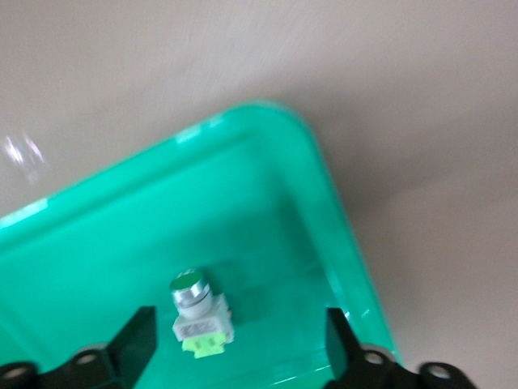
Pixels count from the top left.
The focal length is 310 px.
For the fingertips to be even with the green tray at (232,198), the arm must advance 7.0 centimeters.
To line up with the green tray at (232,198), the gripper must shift left.
